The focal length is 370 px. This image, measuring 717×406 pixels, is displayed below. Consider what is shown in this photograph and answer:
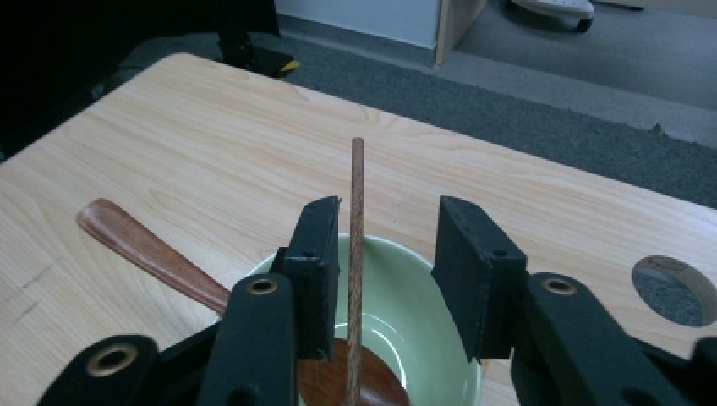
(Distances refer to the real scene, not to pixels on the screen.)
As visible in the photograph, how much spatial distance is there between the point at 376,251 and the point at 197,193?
0.621ft

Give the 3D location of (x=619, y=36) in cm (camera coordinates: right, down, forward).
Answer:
(108.5, -68.7, 150.4)

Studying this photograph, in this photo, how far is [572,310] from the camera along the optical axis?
0.060 meters

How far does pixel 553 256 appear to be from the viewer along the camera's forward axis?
0.851 ft

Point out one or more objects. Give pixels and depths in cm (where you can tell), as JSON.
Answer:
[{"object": "bowl", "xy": [423, 337], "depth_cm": 19.7}, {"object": "thin wooden chopstick", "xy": [355, 254]}]

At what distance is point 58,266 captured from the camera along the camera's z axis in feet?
0.900

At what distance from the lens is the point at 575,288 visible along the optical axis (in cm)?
6.6

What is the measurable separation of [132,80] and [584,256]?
0.488 m

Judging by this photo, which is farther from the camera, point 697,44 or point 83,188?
point 697,44

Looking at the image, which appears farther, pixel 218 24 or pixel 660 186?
pixel 218 24

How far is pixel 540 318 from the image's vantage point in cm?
6.1

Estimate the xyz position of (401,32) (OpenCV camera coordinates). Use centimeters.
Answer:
(17.4, -66.4, 143.3)

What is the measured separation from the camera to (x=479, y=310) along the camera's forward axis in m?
0.072

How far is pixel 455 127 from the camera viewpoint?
4.001 feet

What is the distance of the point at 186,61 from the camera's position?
17.52 inches

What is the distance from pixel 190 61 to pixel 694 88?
1631mm

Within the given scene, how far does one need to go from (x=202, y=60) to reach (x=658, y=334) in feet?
1.651

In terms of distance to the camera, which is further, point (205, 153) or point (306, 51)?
point (306, 51)
